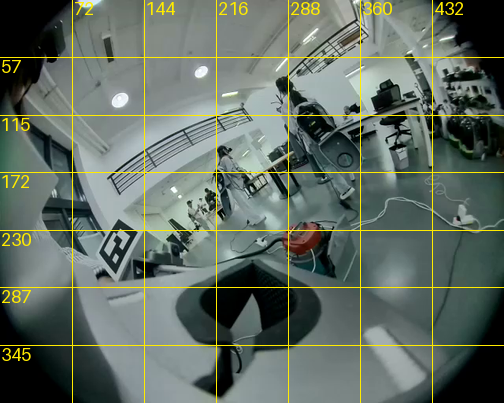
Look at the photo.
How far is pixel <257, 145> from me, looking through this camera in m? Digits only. 4.35
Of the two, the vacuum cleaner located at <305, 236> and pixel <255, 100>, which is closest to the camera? vacuum cleaner located at <305, 236>
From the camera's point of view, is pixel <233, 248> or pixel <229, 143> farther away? pixel <229, 143>
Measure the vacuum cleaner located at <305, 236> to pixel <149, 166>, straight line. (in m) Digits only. 4.62
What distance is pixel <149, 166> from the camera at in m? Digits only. 3.07
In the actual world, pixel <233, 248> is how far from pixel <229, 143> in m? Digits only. 4.17
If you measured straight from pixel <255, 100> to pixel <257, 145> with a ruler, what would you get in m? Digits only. 2.09
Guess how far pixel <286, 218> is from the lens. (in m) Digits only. 1.78
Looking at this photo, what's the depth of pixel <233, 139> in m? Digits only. 4.40
